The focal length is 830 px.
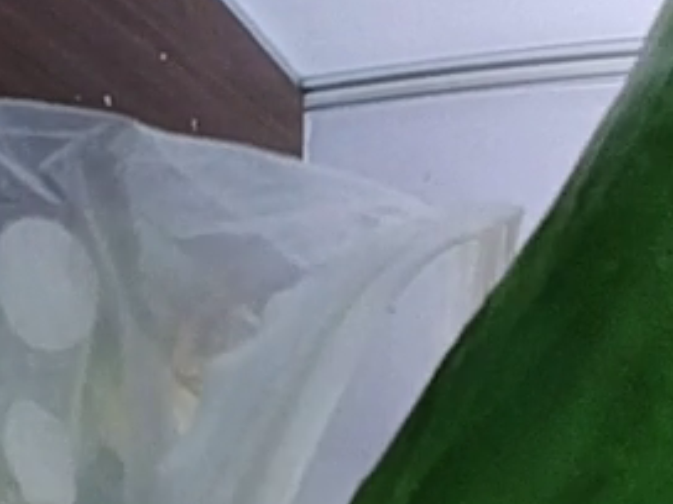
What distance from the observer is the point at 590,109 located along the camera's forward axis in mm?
821

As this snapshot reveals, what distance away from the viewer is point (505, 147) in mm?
830

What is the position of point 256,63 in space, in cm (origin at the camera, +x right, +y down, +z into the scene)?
(-6.8, -16.6, 71.7)

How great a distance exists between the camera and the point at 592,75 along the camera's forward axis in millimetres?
811

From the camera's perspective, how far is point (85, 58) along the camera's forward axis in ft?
1.54

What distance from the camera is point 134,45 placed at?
0.53 meters

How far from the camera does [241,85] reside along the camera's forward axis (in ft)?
2.25

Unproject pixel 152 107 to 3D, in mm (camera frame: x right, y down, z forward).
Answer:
(-121, -98, 542)

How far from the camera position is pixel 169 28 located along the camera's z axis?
1.887ft

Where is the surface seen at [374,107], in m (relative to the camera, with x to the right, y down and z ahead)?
(0.042, -0.152, 0.870)

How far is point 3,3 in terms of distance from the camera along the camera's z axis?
0.40m

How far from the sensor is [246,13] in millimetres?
736
